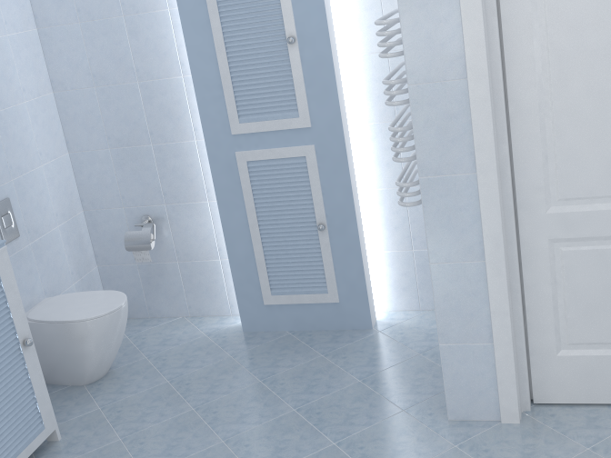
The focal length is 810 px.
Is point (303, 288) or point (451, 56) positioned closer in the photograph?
point (451, 56)

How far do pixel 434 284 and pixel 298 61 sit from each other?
4.20ft

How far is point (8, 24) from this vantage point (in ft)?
13.0

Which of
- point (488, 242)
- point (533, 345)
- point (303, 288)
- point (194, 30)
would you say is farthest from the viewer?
point (303, 288)

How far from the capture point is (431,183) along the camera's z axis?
9.37 feet

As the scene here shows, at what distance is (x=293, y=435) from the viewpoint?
10.7ft

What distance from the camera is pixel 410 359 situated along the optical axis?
3687 mm

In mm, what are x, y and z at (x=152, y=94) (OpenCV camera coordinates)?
(-785, -688, 4140)

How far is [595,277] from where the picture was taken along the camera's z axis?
9.62 ft

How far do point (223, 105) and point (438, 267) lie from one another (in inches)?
56.8

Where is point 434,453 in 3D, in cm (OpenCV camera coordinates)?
(48, 83, 299)

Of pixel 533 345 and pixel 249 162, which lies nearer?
pixel 533 345

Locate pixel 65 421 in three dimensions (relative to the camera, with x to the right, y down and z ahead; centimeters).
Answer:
(-108, 86, 367)

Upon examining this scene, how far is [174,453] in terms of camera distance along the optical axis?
3281 mm

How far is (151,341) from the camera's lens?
171 inches

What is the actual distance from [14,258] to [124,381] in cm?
79

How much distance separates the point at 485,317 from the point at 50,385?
2.24 meters

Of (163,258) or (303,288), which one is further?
(163,258)

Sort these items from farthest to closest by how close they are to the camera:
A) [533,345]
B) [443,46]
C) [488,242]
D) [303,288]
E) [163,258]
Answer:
[163,258]
[303,288]
[533,345]
[488,242]
[443,46]

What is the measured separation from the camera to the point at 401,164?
3906mm

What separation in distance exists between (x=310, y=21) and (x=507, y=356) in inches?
66.5

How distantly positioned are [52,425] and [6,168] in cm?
126

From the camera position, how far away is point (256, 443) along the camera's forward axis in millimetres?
3251
